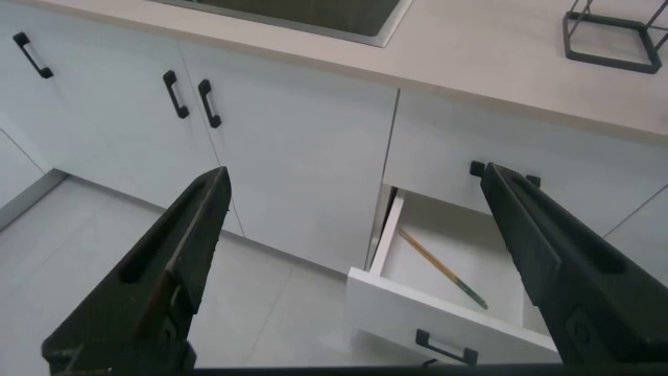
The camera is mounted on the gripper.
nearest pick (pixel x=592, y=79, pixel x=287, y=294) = pixel x=592, y=79
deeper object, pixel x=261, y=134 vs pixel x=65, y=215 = pixel x=65, y=215
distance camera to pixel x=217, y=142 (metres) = 0.72
